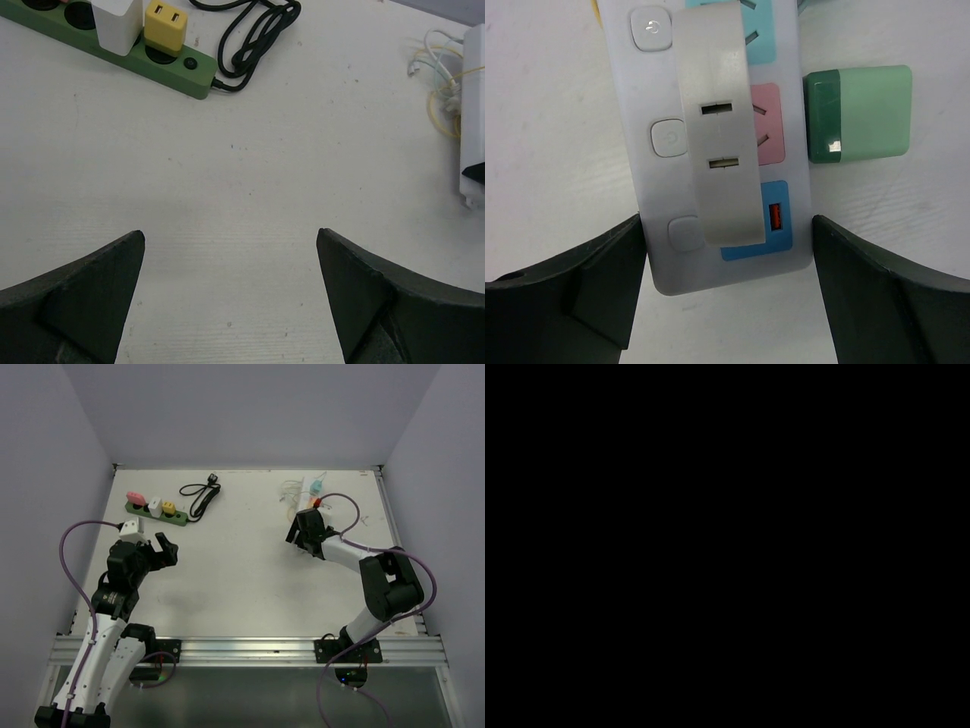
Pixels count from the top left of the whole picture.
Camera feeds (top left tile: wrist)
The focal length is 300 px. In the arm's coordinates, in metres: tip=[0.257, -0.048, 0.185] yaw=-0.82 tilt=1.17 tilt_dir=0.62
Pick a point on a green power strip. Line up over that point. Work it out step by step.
Green power strip: at (174, 71)
Going straight down, the gripper lands at: (188, 257)
Gap right in the picture ≈ -0.030 m
Gap up in the picture ≈ 0.206 m
Picture right, in the arm's axes = (cos(yaw), sin(yaw)) = (cos(-0.82), sin(-0.82)) = (0.682, -0.731)
Picture up, in the arm's axes = (-sin(yaw), cos(yaw)) = (0.731, 0.682)
Move = gap right × picture right + gap up × picture up = -0.030 × (0.682, -0.731) + 0.206 × (0.731, 0.682) = (0.130, 0.162) m
New position = tip + move = (0.257, -0.048) + (0.130, 0.162) = (0.387, 0.114) m
Distance to move = √(0.130² + 0.162²) = 0.208 m
Lined up before moving (within 0.02 m)? 0.208 ≥ 0.02, so no
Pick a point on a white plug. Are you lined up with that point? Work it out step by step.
White plug: at (118, 26)
Going straight down, the gripper lands at: (188, 257)
Gap right in the picture ≈ -0.090 m
Gap up in the picture ≈ 0.215 m
Picture right, in the arm's axes = (cos(yaw), sin(yaw)) = (cos(-0.82), sin(-0.82)) = (0.682, -0.731)
Picture up, in the arm's axes = (-sin(yaw), cos(yaw)) = (0.731, 0.682)
Move = gap right × picture right + gap up × picture up = -0.090 × (0.682, -0.731) + 0.215 × (0.731, 0.682) = (0.096, 0.212) m
New position = tip + move = (0.257, -0.048) + (0.096, 0.212) = (0.353, 0.164) m
Distance to move = √(0.096² + 0.212²) = 0.233 m
Lined up (within 0.02 m)? 0.233 ≥ 0.02, so no
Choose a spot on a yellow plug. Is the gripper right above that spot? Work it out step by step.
Yellow plug: at (164, 26)
Going straight down, the gripper lands at: (188, 257)
Gap right in the picture ≈ -0.046 m
Gap up in the picture ≈ 0.229 m
Picture right, in the arm's axes = (cos(yaw), sin(yaw)) = (cos(-0.82), sin(-0.82)) = (0.682, -0.731)
Picture up, in the arm's axes = (-sin(yaw), cos(yaw)) = (0.731, 0.682)
Move = gap right × picture right + gap up × picture up = -0.046 × (0.682, -0.731) + 0.229 × (0.731, 0.682) = (0.136, 0.190) m
New position = tip + move = (0.257, -0.048) + (0.136, 0.190) = (0.393, 0.142) m
Distance to move = √(0.136² + 0.190²) = 0.234 m
Lined up (within 0.02 m)? 0.234 ≥ 0.02, so no
